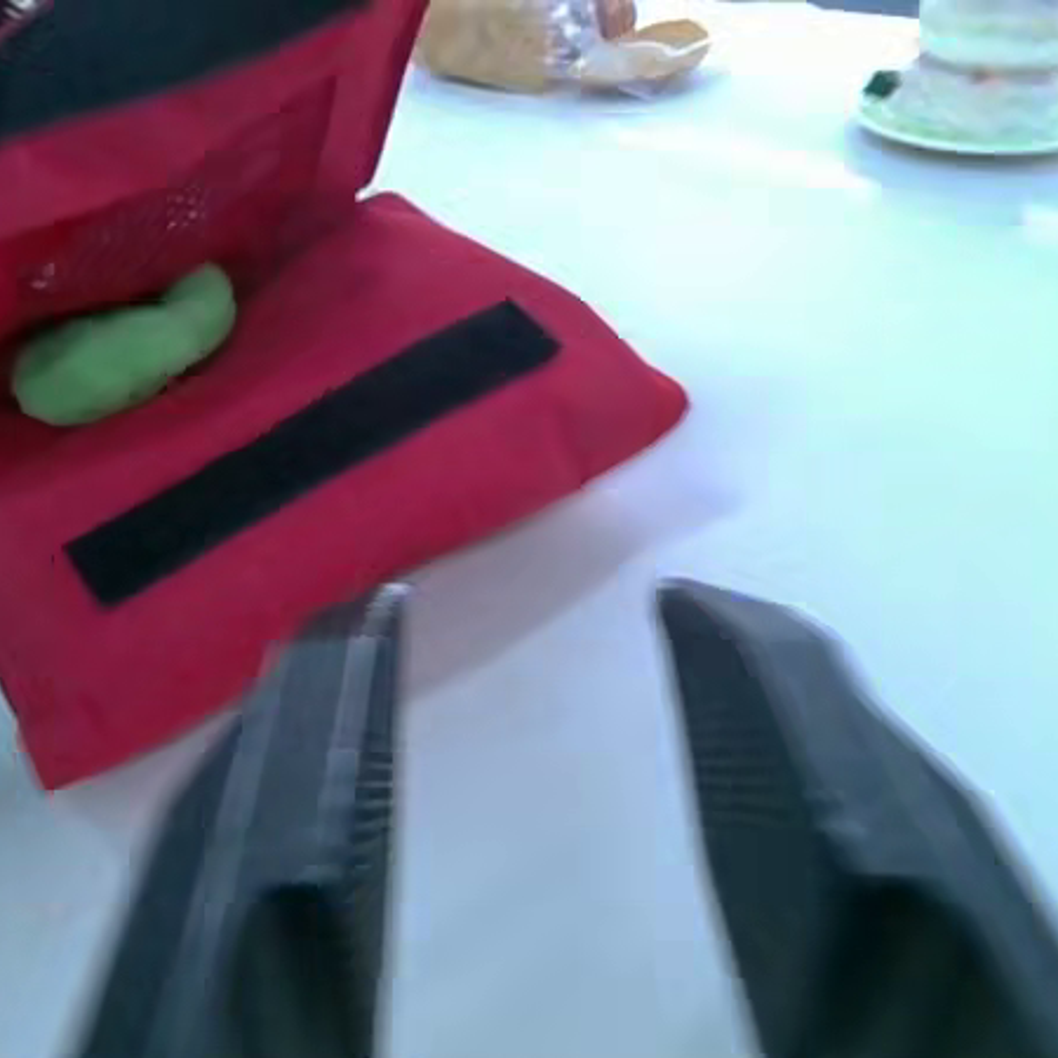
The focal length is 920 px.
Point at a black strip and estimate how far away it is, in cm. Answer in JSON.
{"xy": [480, 353], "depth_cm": 23.3}
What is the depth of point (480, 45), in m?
0.56
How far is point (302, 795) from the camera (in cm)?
6.2
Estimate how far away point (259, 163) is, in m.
0.23
